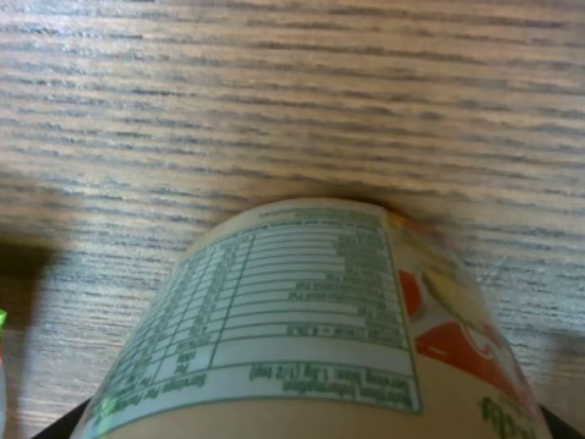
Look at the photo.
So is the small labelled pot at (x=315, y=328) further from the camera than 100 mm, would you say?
nope
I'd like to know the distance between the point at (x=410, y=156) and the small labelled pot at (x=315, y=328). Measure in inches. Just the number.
1.6
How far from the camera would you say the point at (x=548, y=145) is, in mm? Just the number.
81
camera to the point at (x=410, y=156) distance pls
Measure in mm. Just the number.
85
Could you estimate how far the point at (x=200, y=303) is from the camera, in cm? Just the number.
7.0
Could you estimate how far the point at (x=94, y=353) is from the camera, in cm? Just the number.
11.6
